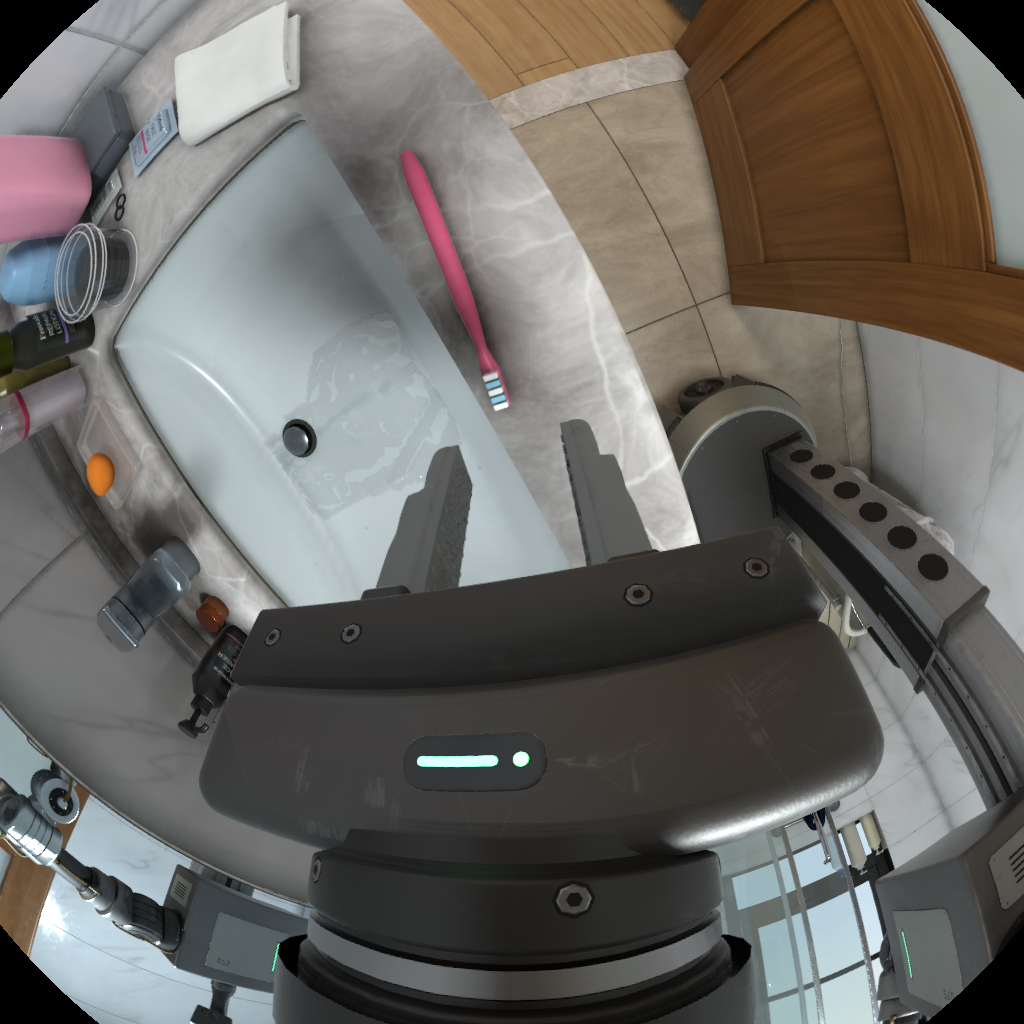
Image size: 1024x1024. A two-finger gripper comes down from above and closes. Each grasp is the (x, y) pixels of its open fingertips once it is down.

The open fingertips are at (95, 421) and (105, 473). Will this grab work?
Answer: No

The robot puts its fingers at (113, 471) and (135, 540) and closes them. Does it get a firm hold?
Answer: No

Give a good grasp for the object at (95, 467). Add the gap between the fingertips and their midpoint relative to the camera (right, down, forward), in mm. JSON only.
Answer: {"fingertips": [[105, 440], [116, 491]], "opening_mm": 61, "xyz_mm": [-427, -48, 265]}

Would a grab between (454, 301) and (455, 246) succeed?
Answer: No

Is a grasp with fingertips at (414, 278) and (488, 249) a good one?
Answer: Yes

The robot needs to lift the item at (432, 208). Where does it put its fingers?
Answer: [[428, 284], [482, 263]]

